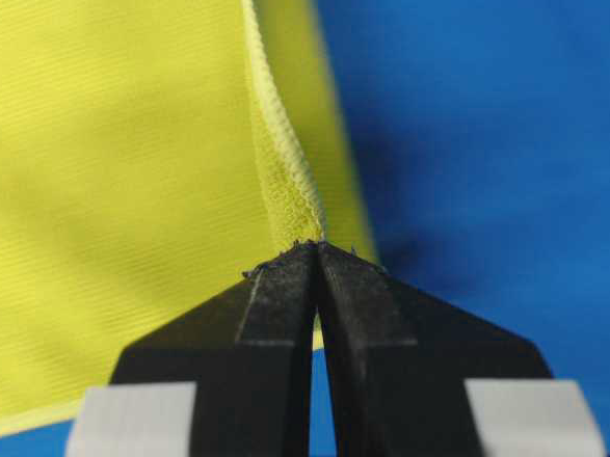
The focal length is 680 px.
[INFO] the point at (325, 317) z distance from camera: 5.5 inches
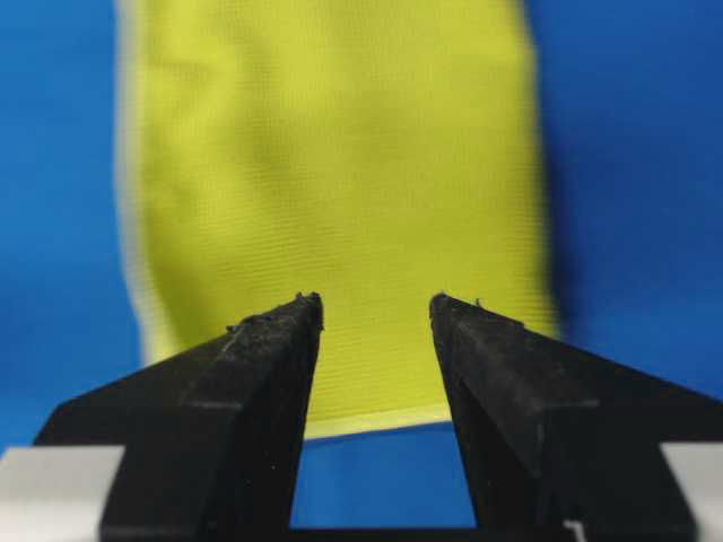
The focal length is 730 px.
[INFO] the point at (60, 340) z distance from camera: 10.2 inches
